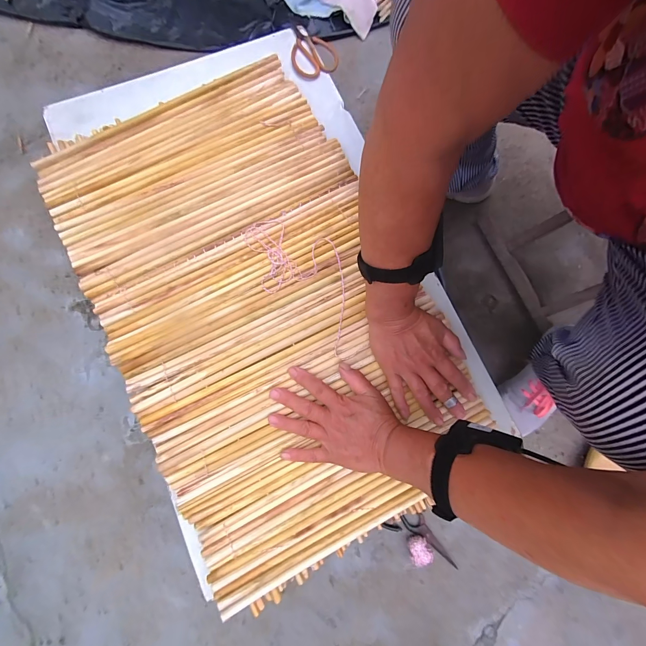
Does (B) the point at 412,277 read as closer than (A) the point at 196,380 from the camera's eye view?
Yes

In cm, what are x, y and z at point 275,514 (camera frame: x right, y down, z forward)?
(-5.7, 23.0, 38.5)

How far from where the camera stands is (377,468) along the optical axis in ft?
1.23

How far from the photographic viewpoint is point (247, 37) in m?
0.80

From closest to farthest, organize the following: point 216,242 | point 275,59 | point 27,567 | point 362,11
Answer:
point 216,242, point 275,59, point 27,567, point 362,11

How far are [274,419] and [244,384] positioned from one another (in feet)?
0.20

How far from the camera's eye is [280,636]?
1.759ft

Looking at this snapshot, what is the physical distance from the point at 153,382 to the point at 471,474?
1.216ft

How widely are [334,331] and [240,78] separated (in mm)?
421

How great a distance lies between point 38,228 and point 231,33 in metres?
0.66

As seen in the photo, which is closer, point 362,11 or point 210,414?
point 210,414

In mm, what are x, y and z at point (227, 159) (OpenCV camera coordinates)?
(-142, -244, 473)

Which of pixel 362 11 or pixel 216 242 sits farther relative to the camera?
pixel 362 11

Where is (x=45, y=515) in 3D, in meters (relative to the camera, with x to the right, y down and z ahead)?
(-0.501, 0.348, 0.591)

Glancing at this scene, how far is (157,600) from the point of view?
556 mm

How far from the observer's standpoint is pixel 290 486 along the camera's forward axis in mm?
393

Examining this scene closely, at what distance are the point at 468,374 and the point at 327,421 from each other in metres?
0.20

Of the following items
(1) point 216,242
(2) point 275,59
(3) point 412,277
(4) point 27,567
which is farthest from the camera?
(4) point 27,567

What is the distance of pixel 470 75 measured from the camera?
15.3cm

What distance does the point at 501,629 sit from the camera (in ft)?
1.76

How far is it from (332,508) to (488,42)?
0.43 metres

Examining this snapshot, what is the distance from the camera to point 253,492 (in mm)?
389

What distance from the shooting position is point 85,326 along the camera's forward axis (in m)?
0.65
